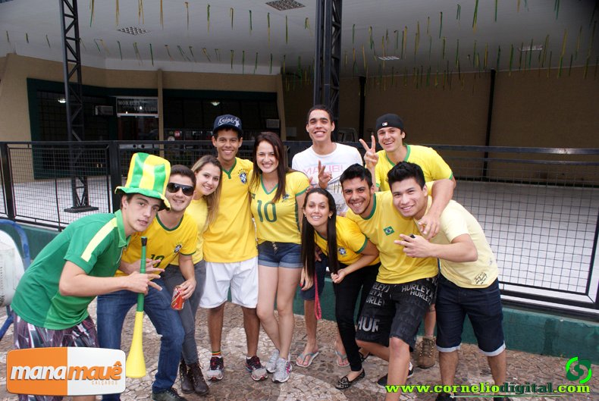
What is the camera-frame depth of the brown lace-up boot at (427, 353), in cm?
330.3
